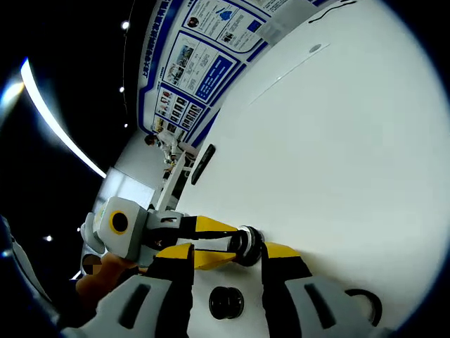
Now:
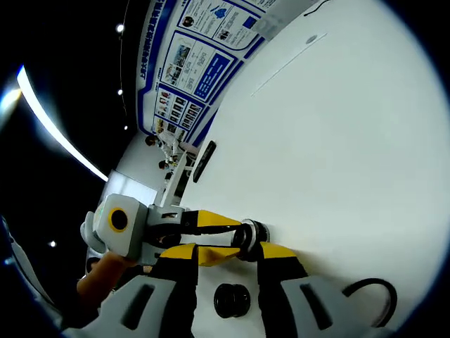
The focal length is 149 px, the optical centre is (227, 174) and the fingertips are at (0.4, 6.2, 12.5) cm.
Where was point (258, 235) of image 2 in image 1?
[254, 241]
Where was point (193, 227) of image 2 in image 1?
[191, 232]
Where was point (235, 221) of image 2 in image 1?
[232, 227]
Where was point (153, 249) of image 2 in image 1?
[151, 252]
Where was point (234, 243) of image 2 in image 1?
[230, 249]
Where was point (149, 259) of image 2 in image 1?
[147, 261]
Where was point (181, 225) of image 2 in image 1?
[180, 230]
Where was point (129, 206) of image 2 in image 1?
[130, 210]
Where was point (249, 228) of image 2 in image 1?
[245, 234]
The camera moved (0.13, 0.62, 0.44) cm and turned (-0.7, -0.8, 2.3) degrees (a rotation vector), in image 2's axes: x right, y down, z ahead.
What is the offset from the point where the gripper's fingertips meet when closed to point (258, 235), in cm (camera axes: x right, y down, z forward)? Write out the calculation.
In image 1: (254, 241)
Lens distortion: small
Corrected for the turn = (254, 241) rotated by (0.7, 0.8, -2.3) degrees = (259, 238)
Parallax in y = 238 − 235 = 3 px, too small to triangulate
Estimated depth ≈ 12.6 cm
Right of the camera ≈ 2.8 cm
Down from the camera ≈ 5.6 cm
From the fingertips = (right, down, depth) − fingertips = (2.8, 5.6, 12.6) − (0.4, 6.2, 12.5) = (2.4, -0.6, 0.1) cm
Between the fingers? maybe
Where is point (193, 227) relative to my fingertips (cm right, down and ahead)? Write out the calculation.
In image 1: (191, 232)
Lens distortion: small
Corrected for the turn = (191, 232) rotated by (0.7, 0.8, -2.3) degrees = (196, 231)
Parallax in y = 231 − 227 = 4 px, too small to triangulate
Estimated depth ≈ 15.2 cm
Right of the camera ≈ -3.8 cm
Down from the camera ≈ 5.8 cm
From the fingertips = (right, down, depth) − fingertips = (-3.8, 5.8, 15.2) − (0.4, 6.2, 12.5) = (-4.2, -0.4, 2.7) cm
Between the fingers? no
